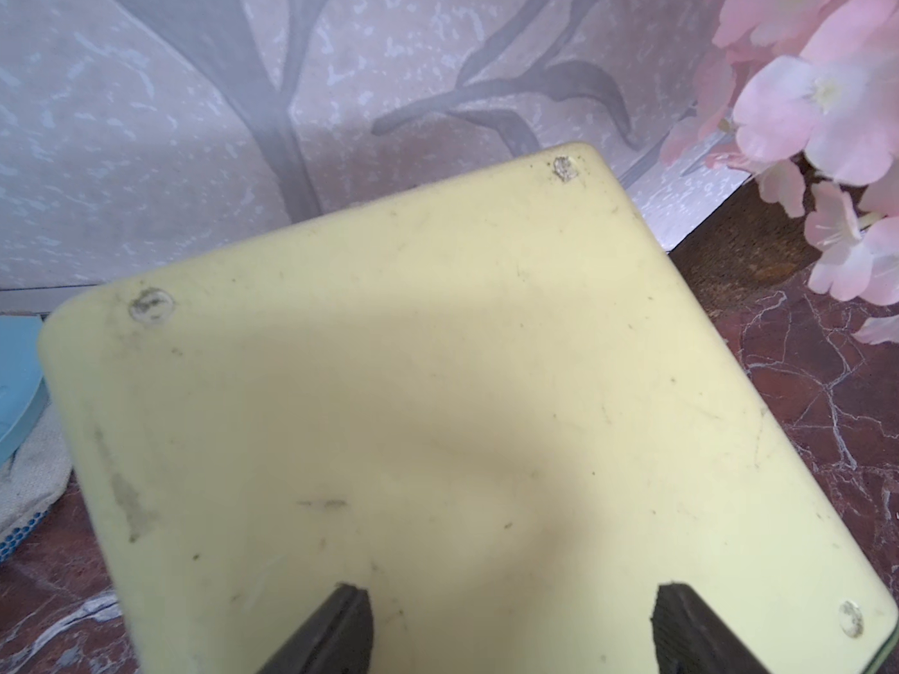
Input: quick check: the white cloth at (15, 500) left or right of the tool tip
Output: left
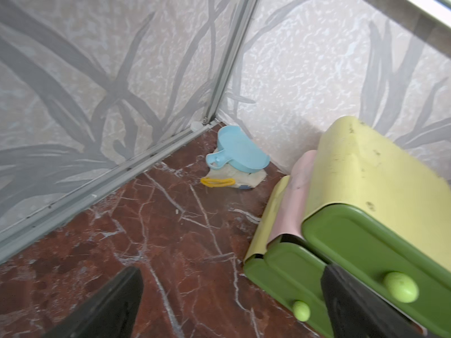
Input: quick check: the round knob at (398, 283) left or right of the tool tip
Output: right
